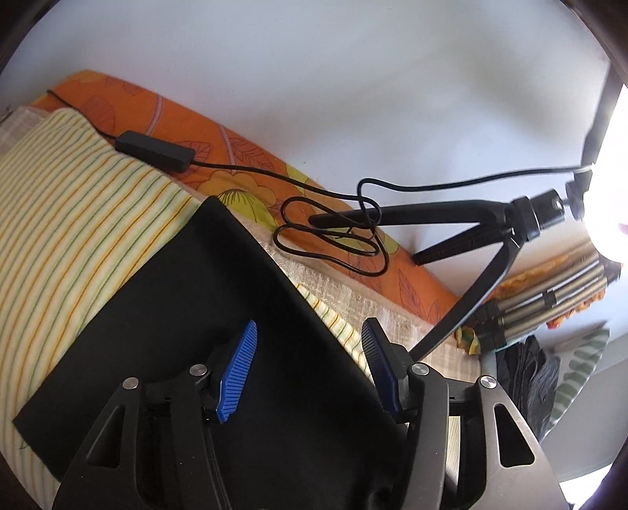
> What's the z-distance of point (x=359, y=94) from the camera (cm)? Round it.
I'd say 15 centimeters.
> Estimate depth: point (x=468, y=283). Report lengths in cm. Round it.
29 centimeters from the camera.
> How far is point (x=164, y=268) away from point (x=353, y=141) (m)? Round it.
Close to 0.17 meters.
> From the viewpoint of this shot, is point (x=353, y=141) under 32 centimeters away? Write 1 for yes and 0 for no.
1
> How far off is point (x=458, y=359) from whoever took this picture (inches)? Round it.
10 inches or so.
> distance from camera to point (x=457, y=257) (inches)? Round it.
It's roughly 10 inches from the lens.
